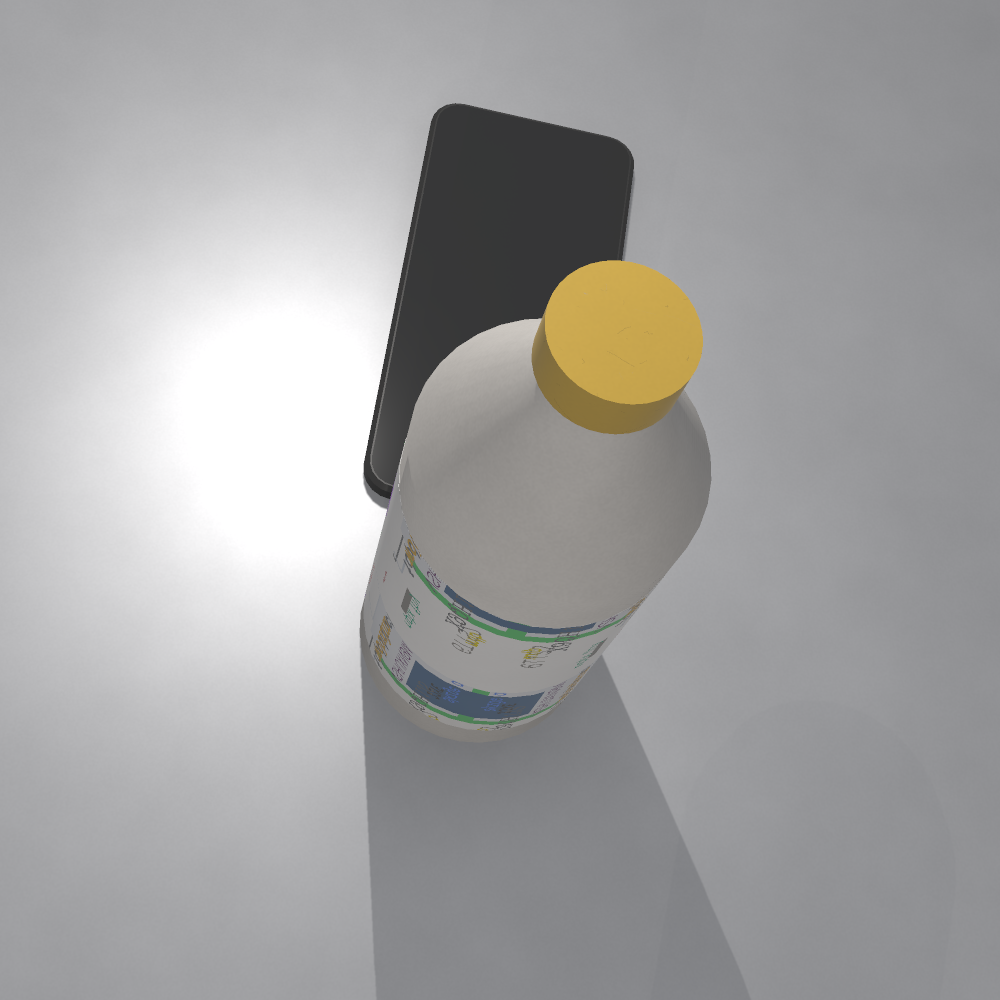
> Taking the bottle located at (537, 504) as the reference, how far behind it is the point at (322, 749) in depth, in mm? Tell me briefly.
Roughly 125 mm.
> Which is at a greater distance from the camera, the point at (161, 241) or the point at (542, 684)? Answer in a sentence.
The point at (161, 241) sits farther back.
> How far is the point at (425, 199) from where the picture was taken, in mm? Tell me briefly.
491 mm from the camera.
> If I'm looking through this camera, how far away is the point at (416, 103), in mm? Answer in a sentence.
That's 515 mm.
> Say the depth of the point at (621, 685). (Unit: mm) Tell me briefly.
Roughly 448 mm from the viewpoint.
> For this image, determine the depth of the point at (86, 616). (Unit: mm) Answer in a sentence.
The camera is 429 mm from the point at (86, 616).
